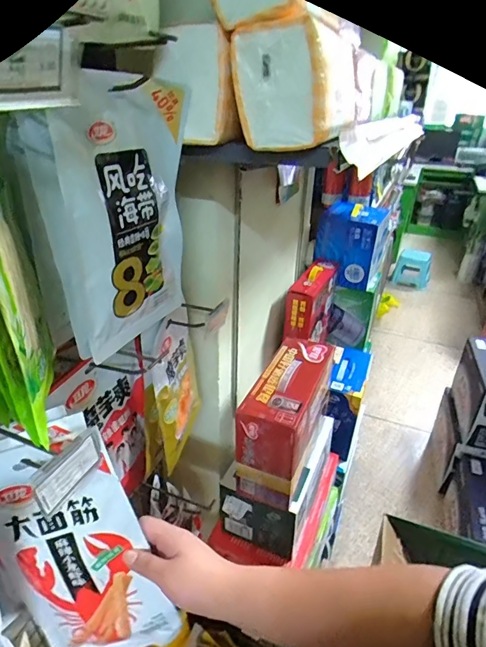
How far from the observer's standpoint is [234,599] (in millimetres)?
375

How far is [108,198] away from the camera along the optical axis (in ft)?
1.278

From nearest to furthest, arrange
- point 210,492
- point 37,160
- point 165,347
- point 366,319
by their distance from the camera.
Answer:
1. point 37,160
2. point 165,347
3. point 210,492
4. point 366,319

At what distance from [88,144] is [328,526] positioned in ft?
3.111

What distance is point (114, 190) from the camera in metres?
0.396

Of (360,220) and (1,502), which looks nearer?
(1,502)

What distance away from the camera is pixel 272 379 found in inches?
30.37

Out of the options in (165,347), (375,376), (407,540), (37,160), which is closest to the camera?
(37,160)

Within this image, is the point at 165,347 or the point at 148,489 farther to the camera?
the point at 148,489

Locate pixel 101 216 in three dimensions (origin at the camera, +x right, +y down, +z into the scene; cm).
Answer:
(-13.3, -10.1, 38.7)

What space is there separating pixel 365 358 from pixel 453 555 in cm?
62.5

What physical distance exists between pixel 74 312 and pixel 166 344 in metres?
0.188

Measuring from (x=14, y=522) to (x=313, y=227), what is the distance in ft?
3.500

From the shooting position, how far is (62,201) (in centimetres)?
35.8

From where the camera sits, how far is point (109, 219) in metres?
0.396

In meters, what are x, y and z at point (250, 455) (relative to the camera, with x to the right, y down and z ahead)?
(0.013, 0.231, 0.724)

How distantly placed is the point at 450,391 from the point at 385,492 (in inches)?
22.44

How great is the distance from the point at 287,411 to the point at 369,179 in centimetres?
89.9

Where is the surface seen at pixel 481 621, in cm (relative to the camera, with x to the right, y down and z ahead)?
(16.6, 20.8, 28.6)

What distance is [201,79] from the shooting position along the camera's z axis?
40.9 centimetres

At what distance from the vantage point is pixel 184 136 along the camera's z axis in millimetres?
444

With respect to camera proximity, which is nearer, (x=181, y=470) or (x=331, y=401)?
(x=181, y=470)

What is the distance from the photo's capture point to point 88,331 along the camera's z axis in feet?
1.381
